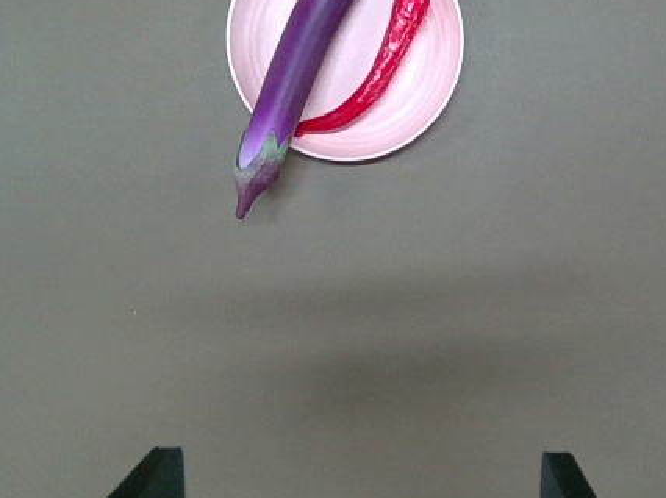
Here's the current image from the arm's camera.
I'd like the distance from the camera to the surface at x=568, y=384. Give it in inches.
21.4 inches
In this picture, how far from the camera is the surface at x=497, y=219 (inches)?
20.9 inches
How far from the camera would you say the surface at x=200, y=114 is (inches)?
21.5 inches
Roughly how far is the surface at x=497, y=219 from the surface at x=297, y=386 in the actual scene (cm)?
24.1 centimetres
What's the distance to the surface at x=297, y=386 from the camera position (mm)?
575 millimetres
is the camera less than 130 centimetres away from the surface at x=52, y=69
Yep
